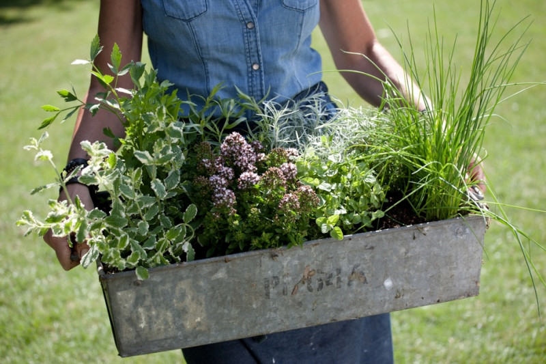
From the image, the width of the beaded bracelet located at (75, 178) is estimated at 0.07m.
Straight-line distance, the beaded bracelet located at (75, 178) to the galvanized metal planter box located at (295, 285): 0.38m.
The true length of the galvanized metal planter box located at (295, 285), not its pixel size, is 0.57m.
